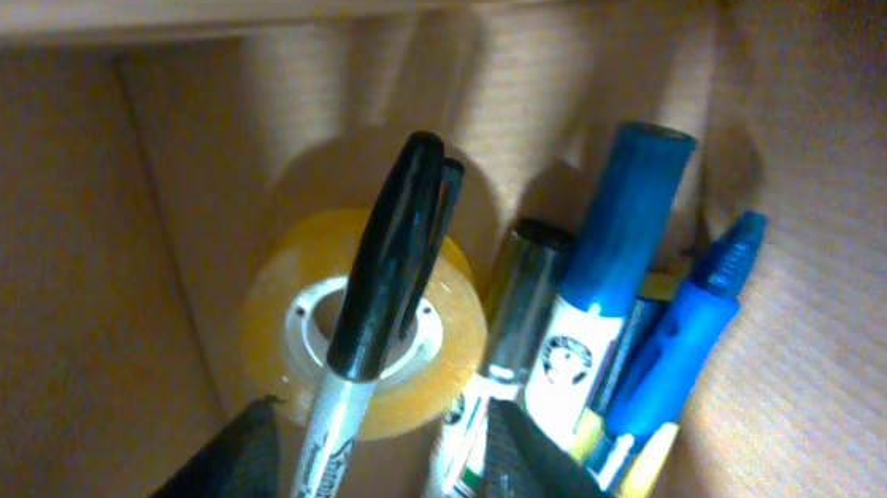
[request] If a hand at the photo's centre reaches for the tape, does it go right or left?
[reply] Left
[request] Should the operator aim the camera further right or left to push the tape out of the frame sooner?
[reply] Right
